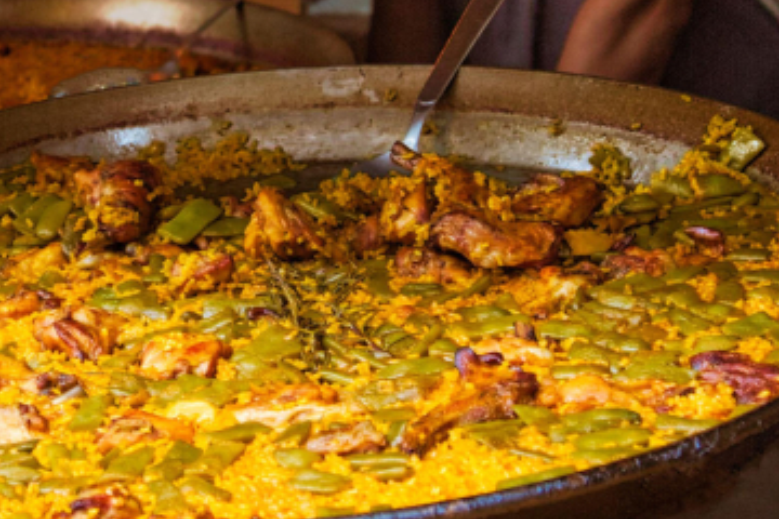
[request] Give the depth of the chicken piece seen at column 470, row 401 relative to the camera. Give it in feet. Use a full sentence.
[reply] From the lens, the chicken piece seen at column 470, row 401 is about 3.8 ft away.
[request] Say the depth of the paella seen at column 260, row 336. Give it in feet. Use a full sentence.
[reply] The distance from the camera to the paella seen at column 260, row 336 is 4.1 ft.
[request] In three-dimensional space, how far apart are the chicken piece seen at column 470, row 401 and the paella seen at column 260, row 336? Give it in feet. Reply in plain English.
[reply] Straight-line distance, the chicken piece seen at column 470, row 401 to the paella seen at column 260, row 336: 0.5 ft.
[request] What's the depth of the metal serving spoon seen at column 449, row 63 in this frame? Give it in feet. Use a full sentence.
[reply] The distance between the lens and the metal serving spoon seen at column 449, row 63 is 4.8 ft.
